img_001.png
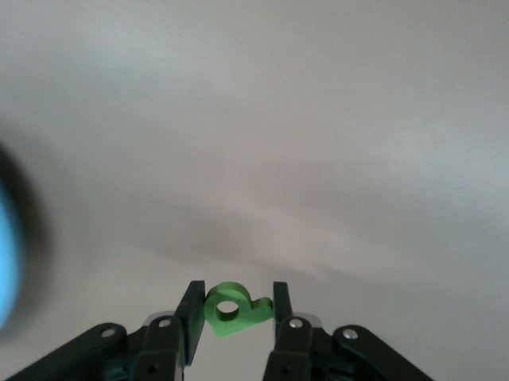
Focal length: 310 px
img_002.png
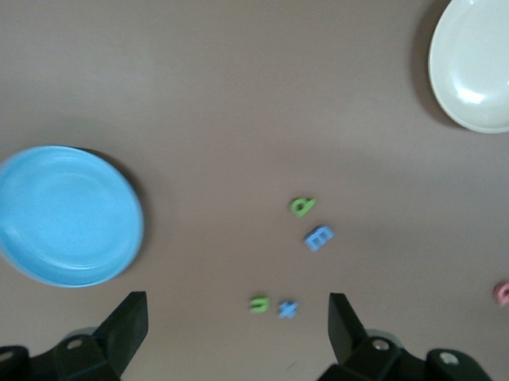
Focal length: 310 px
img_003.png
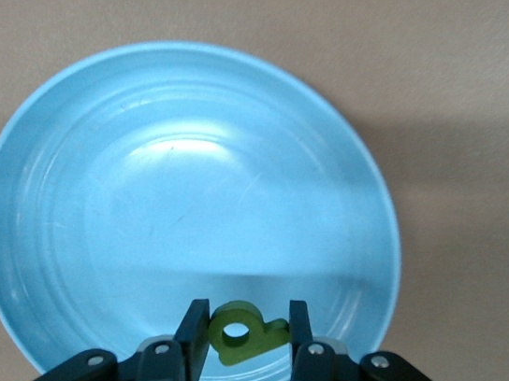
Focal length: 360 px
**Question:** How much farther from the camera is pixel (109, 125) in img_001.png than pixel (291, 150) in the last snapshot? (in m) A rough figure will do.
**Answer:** 0.04 m.

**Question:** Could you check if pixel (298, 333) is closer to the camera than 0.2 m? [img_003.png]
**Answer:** Yes.

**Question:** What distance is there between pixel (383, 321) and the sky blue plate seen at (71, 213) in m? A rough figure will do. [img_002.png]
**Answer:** 0.51 m.

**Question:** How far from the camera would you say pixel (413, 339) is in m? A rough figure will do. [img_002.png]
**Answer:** 0.52 m.

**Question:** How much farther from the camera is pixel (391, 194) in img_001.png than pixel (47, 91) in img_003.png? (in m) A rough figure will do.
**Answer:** 0.04 m.

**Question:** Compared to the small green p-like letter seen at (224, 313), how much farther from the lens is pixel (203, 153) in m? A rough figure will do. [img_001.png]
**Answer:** 0.05 m.

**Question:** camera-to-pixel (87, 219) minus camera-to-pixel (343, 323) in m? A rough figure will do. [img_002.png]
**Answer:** 0.31 m.

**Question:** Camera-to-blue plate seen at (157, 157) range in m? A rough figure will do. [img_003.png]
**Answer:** 0.18 m.

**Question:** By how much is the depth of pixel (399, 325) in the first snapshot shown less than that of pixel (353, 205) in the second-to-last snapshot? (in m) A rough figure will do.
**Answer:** 0.24 m.

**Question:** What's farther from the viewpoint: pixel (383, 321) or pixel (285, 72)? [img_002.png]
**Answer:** Pixel (383, 321).

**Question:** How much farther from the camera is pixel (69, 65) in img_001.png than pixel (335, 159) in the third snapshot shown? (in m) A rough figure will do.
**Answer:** 0.04 m.

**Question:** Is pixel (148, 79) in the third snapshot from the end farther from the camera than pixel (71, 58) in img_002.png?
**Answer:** No.

